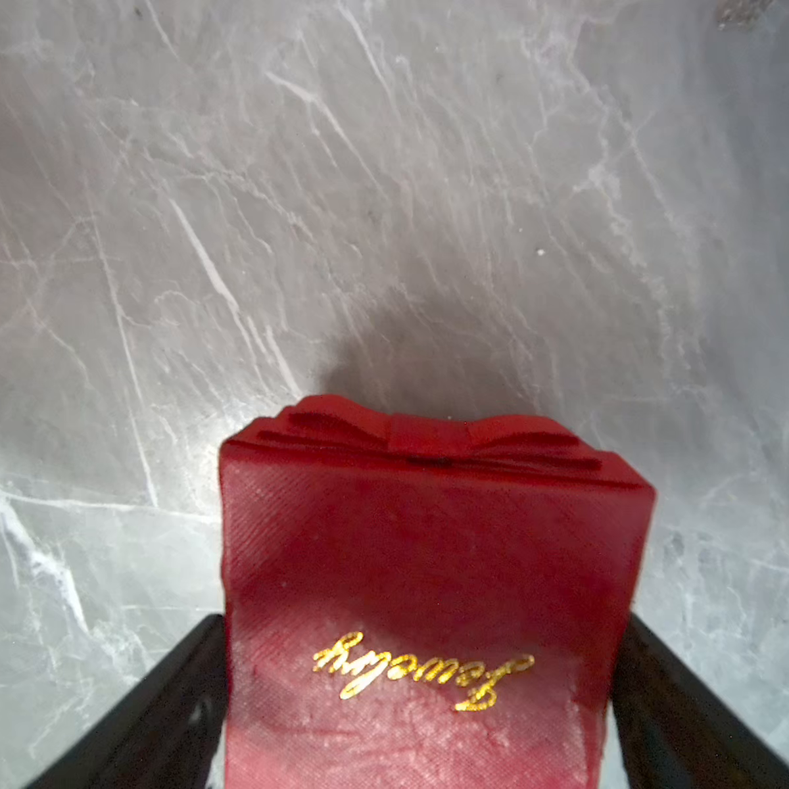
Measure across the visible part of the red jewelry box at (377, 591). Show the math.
Real span: about 7.9 cm
Edges: (224, 591), (634, 591)
Apparent span = 634 - 224 = 410 px
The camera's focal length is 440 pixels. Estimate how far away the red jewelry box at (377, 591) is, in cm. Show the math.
Depth = focal length * real span / apparent span = 440 * 7.9 / 410 = 8.5 cm
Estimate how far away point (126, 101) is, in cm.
11.8
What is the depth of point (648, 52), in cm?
11.5
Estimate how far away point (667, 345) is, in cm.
13.0
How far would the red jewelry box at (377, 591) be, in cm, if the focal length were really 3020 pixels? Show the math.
Depth = focal length * real span / apparent span = 3020 * 7.9 / 410 = 58.2 cm
